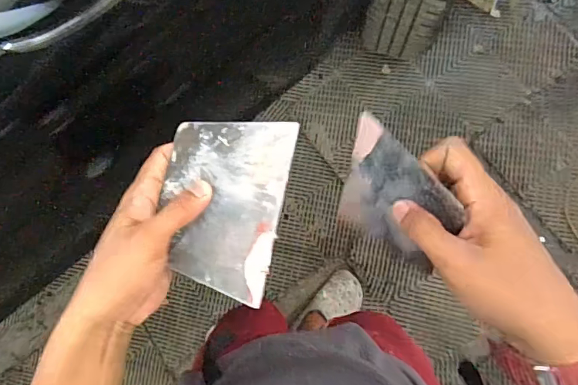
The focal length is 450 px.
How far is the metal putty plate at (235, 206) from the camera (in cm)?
36.2
